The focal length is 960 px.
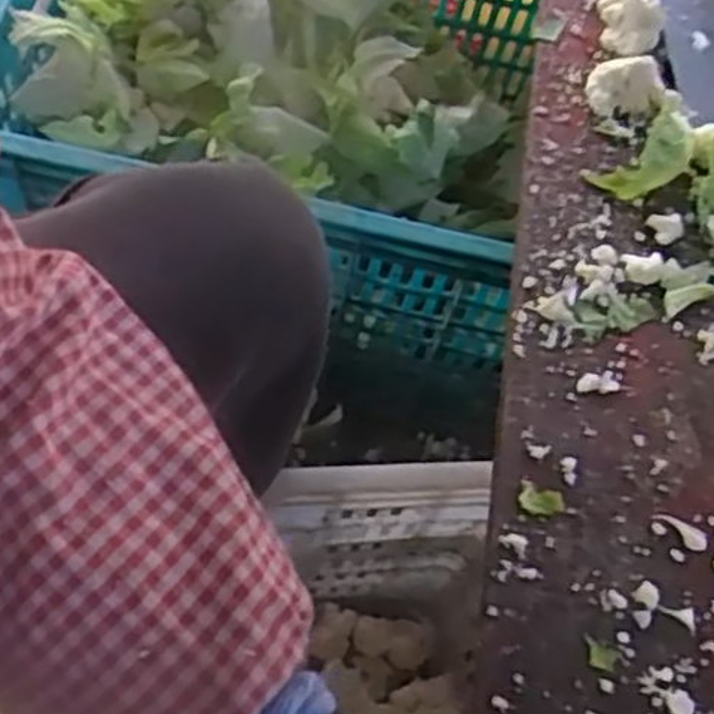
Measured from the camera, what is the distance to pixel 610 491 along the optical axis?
46.6 cm

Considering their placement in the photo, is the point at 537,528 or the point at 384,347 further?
the point at 384,347

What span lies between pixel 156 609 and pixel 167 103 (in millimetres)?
550

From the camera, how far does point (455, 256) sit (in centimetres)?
63.4

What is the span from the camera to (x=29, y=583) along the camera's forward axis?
290 mm

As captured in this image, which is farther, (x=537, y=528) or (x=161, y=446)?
(x=537, y=528)

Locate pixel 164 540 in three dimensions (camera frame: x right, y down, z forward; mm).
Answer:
(-61, 58, 301)

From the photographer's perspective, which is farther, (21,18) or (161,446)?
(21,18)

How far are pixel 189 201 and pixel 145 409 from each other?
110 millimetres

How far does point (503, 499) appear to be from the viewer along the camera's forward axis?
0.461 m

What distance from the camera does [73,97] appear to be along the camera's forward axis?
0.715m

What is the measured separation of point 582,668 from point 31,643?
24.2 centimetres

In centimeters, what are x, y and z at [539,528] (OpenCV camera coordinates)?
(8.4, 8.0, 45.2)

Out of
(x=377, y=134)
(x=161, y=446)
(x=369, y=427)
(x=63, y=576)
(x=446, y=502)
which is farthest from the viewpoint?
(x=369, y=427)

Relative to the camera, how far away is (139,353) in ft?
1.105

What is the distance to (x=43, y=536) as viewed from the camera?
0.286 m

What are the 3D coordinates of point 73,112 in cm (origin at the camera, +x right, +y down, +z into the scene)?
(-21.2, -18.3, 71.4)

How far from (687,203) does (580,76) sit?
0.350 ft

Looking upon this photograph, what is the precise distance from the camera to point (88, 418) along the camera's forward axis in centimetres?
30.9

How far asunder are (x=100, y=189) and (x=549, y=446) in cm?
24.3

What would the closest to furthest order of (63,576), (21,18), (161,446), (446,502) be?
(63,576) → (161,446) → (446,502) → (21,18)

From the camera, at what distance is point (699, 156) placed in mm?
561

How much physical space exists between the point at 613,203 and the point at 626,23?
0.136m
